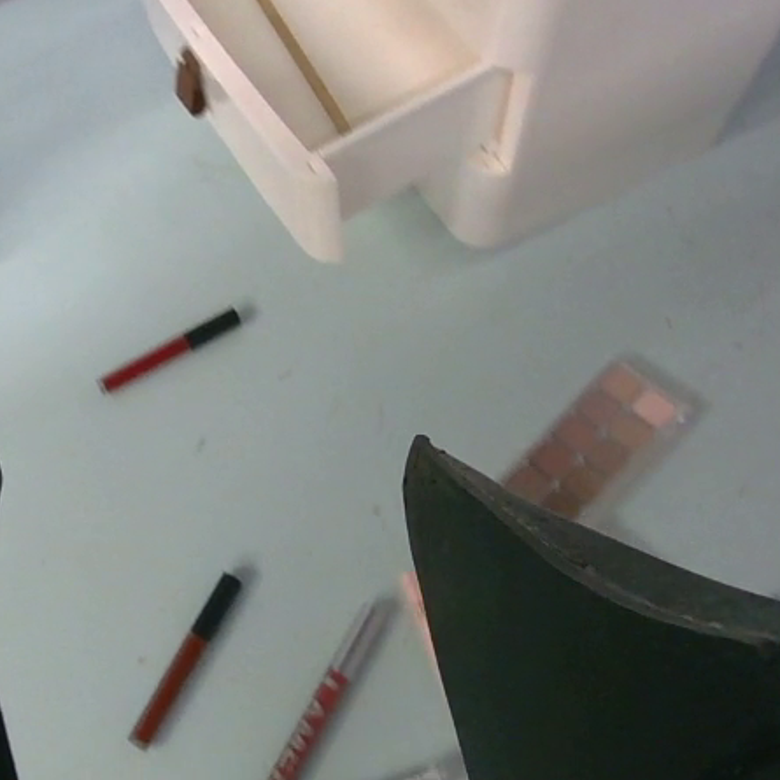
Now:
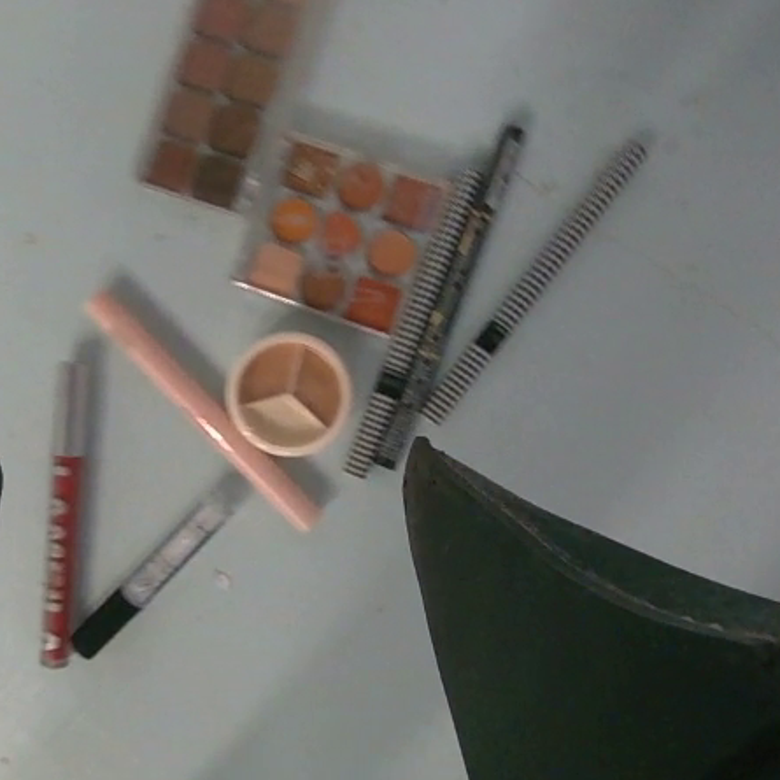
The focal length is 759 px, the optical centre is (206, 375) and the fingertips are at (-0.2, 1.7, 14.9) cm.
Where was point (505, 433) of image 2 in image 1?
out of view
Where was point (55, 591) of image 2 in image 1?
[281, 775]
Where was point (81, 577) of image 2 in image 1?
[305, 774]
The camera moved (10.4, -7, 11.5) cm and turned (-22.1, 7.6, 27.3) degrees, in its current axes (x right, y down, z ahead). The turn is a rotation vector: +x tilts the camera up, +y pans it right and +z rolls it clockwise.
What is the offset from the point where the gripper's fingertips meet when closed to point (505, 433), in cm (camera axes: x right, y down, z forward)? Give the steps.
Match in image 1: out of view, so can't triangulate
Depth by eye: about 30.0 cm
Right of the camera = (x - centre x) * depth / focal length = (505 - 206) * 30.0 / 759 = 11.8 cm
Down from the camera = (y - centre y) * depth / focal length = (433 - 375) * 30.0 / 759 = 2.3 cm
Offset = (right, down, depth) - fingertips = (11.8, 2.3, 30.0) - (-0.2, 1.7, 14.9) = (12.0, 0.6, 15.1) cm
Between the fingers? no
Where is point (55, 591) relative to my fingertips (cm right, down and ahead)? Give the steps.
Match in image 1: (281, 775)
Lens distortion: small
Without the rotation = (281, 775) rotated by (22.1, -7.6, -27.3) degrees = (271, 412)
Disparity in x = 271 - 55 = 216 px
Pixels from centre = 271 - 206 = 65 px
Depth = (focal length * move right - pixels from centre * move ahead) / disparity = (759 * 10.4 - 65 * 11.5) / 216 = (7893.6 - 747.5) / 216 = 7146.1 / 216 = 33.1 cm
Right of the camera = (x - centre x) * depth / focal length = (55 - 206) * 33.1 / 759 = -6.6 cm
Down from the camera = (y - centre y) * depth / focal length = (591 - 375) * 33.1 / 759 = 9.4 cm
Offset = (right, down, depth) - fingertips = (-6.6, 9.4, 33.1) - (-0.2, 1.7, 14.9) = (-6.4, 7.7, 18.2) cm
Between the fingers? no
